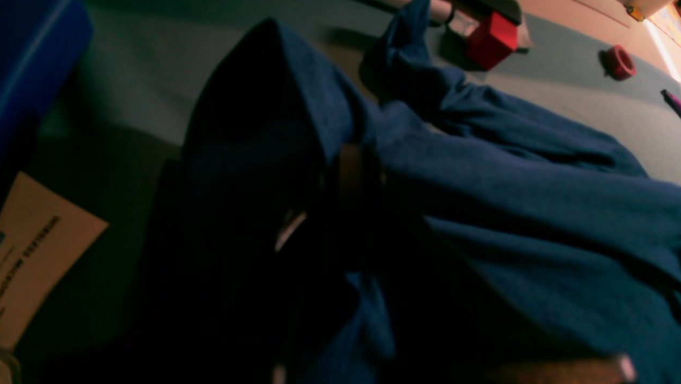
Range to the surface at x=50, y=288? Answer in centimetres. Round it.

12cm

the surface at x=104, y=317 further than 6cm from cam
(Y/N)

Y

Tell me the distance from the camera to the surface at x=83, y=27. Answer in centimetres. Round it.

15cm

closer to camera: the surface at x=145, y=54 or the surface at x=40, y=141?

The surface at x=40, y=141

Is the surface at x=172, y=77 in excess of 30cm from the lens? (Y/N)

N

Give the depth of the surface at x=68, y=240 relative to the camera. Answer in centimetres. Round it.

13cm

